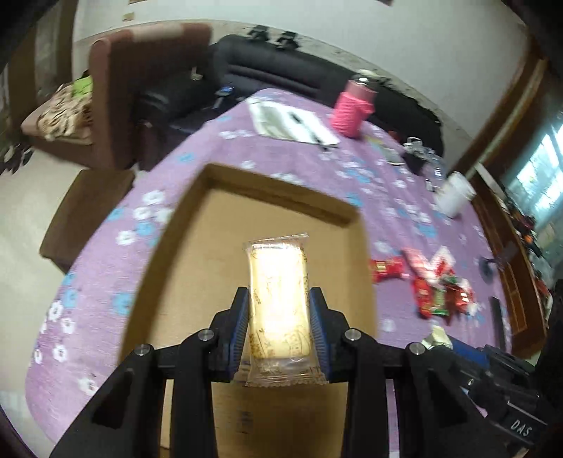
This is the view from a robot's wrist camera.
Question: which is deeper the brown chair located at (116,106) or the spot at pixel (312,363)
(Use "unknown" if it's out of view.)
Answer: The farther one is the brown chair located at (116,106).

Question: How distant is the spot at pixel (362,135) from the yellow biscuit packet located at (278,299), in mm? A rough figure will do. (Use "unknown" if it's out of view.)
Answer: I'd say 567mm.

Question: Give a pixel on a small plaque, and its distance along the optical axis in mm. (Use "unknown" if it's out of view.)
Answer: unknown

Question: Range to the white jar, in mm? A rough figure will do. (Use "unknown" if it's out of view.)
Answer: About 411mm.

